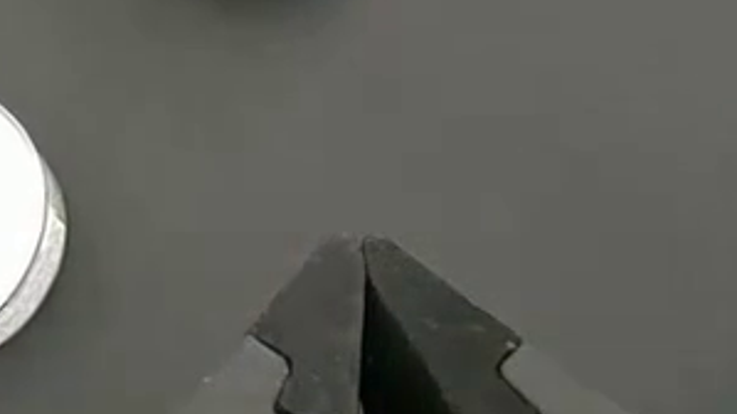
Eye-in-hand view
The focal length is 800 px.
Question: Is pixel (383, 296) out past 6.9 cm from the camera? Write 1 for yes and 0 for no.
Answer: 1

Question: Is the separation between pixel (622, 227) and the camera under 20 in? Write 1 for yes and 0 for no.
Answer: 1

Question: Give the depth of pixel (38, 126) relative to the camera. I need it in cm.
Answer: Roughly 26.7 cm.

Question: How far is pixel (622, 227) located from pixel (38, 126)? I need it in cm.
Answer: approx 20.2 cm

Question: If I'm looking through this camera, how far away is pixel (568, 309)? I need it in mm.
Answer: Pixel (568, 309) sits about 269 mm away.

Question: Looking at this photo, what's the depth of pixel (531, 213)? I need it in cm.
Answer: About 27.8 cm from the camera.

